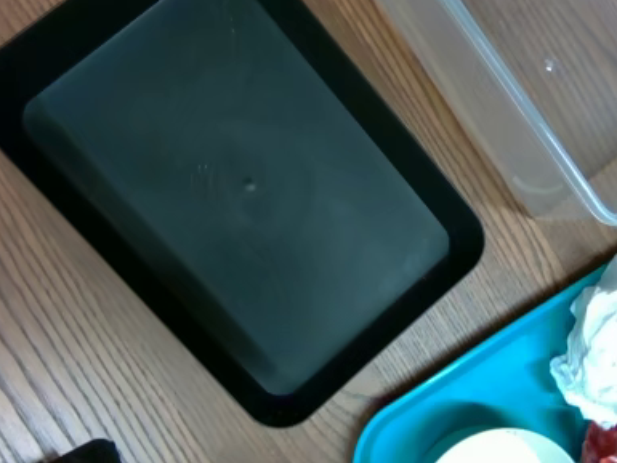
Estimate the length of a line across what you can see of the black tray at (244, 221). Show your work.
Physical size ~ 20.6 cm
Edge pixels: (113, 268), (346, 57)
Size in pixels = sqrt((346 - 113)**2 + (268 - 57)**2) = 314 px
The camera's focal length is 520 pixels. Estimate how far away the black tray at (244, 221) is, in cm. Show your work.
Depth = focal length * physical size / size in pixels = 520 * 20.6 / 314 = 34.1 cm
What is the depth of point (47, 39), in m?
0.322
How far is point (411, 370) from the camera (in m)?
0.367
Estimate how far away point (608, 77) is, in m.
0.385
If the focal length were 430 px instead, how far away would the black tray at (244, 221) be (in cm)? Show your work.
Depth = focal length * physical size / size in pixels = 430 * 20.6 / 314 = 28.2 cm
